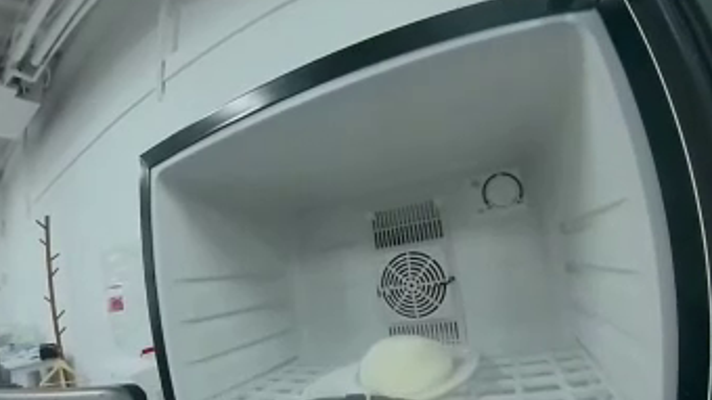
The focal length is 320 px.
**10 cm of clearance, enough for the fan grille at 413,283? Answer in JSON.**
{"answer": true}

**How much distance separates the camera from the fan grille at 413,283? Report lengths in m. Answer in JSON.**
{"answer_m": 0.37}

